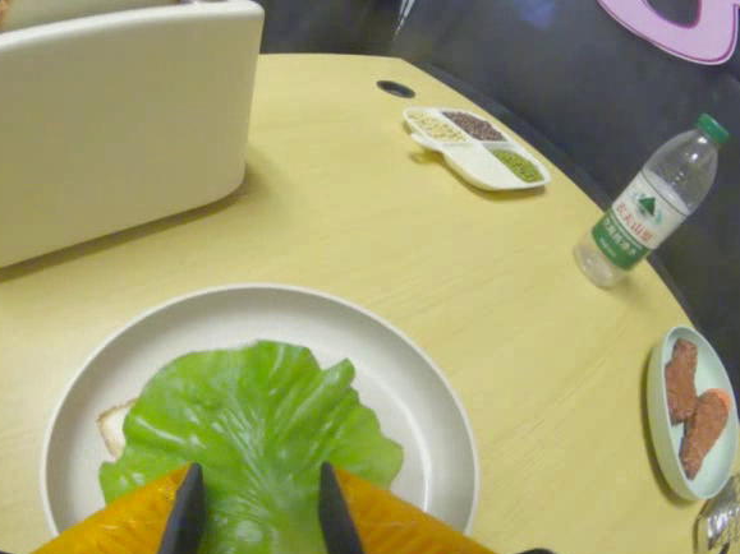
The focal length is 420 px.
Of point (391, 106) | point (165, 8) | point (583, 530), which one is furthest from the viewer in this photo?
point (391, 106)

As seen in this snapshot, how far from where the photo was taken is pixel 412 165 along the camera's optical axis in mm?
399

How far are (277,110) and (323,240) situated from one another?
20.7cm

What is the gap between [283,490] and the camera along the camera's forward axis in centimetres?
12.8

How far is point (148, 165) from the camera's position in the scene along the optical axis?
204 mm

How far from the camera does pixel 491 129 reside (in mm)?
490

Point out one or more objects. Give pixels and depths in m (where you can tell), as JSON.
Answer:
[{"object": "white plate", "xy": [427, 400], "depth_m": 0.211}, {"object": "small pale tray", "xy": [715, 451]}, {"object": "cream toaster", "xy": [65, 148], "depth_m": 0.156}, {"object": "water bottle", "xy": [652, 199]}, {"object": "green lettuce leaf", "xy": [254, 435], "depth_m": 0.140}]

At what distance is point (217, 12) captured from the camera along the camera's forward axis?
152 mm

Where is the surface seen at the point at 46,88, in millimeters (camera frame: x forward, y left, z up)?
(124, 131, 101)

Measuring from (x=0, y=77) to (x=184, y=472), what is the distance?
0.198 m

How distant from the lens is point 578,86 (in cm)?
52.9

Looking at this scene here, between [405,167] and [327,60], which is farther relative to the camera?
[327,60]

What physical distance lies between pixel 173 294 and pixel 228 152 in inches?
4.21

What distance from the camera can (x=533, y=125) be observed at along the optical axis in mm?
629

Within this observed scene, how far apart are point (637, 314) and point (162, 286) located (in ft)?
1.447

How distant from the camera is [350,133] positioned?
40.6cm

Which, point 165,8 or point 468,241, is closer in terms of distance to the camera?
point 165,8

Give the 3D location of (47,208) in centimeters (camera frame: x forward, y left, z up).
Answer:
(17.7, 17.2, 4.9)
